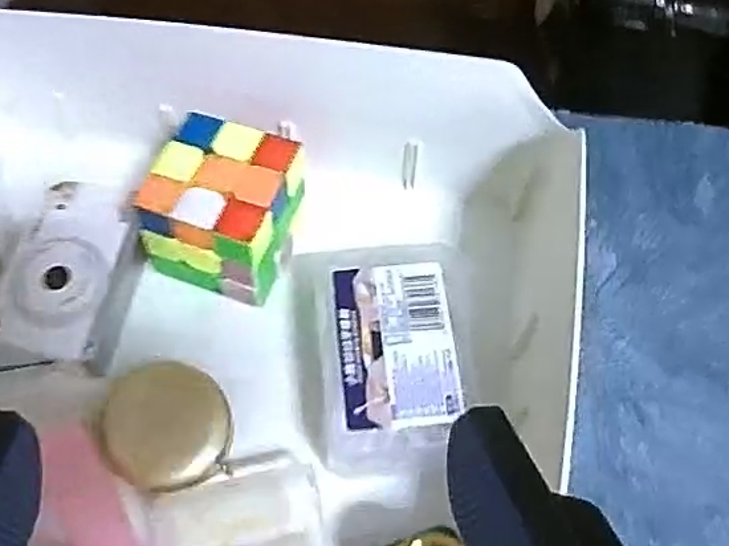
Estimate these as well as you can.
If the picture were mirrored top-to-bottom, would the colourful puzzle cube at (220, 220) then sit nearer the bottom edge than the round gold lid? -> Yes
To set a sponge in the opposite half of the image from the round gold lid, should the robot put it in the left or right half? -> Right
